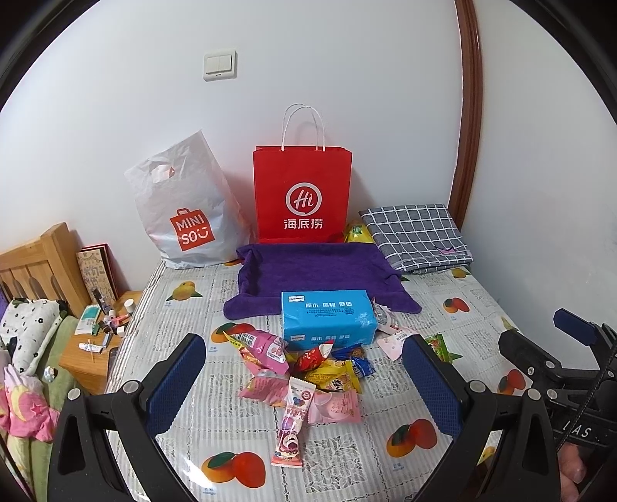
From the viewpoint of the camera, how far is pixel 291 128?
55.7 cm

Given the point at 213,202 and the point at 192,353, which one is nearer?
the point at 192,353

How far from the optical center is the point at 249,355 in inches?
12.16

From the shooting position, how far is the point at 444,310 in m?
0.460

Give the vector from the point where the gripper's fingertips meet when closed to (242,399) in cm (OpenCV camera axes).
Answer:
(-8.9, 15.4, 16.6)

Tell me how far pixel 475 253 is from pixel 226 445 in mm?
895

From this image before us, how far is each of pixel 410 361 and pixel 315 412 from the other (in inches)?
8.94

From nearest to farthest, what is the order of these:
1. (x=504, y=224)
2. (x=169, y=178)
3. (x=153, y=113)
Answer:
(x=169, y=178), (x=153, y=113), (x=504, y=224)

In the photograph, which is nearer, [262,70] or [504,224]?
[262,70]

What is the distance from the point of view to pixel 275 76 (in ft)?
1.528

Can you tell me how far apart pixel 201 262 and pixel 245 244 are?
0.401 feet

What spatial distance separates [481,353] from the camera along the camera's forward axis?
354mm

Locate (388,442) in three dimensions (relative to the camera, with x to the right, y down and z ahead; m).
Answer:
(0.115, 0.238, 0.245)

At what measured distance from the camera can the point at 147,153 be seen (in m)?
0.509

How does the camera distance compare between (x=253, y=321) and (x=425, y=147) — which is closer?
(x=253, y=321)

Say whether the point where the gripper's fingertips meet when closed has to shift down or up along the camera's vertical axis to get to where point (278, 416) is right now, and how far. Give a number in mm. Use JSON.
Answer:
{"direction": "down", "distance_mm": 169}

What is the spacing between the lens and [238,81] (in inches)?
18.00

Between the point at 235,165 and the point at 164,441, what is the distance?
639mm

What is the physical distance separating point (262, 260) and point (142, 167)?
36.7cm

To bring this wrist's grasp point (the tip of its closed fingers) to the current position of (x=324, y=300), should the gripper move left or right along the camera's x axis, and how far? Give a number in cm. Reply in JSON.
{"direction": "right", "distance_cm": 3.5}

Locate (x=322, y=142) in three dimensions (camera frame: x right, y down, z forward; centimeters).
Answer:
(5.0, -34.7, 59.0)

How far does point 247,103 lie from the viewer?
0.498 meters

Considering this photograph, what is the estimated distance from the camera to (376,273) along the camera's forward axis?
55.7cm

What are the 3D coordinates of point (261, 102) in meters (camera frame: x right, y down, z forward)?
(-0.111, -0.433, 0.503)

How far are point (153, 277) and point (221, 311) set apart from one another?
244 mm

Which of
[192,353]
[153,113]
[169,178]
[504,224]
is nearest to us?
[192,353]

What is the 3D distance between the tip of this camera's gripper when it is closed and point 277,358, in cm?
18.6
